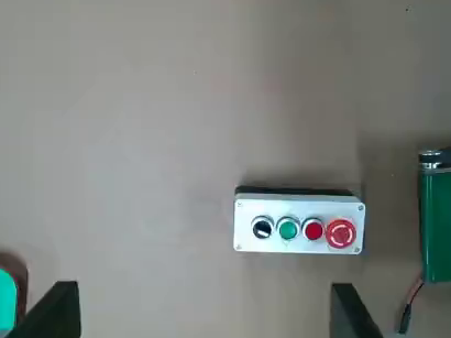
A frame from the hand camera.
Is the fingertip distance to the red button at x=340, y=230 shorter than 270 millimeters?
No.

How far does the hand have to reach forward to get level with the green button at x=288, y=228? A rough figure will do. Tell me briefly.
Around 384 millimeters to go.

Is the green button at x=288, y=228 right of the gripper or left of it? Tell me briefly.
Confirmed: right.

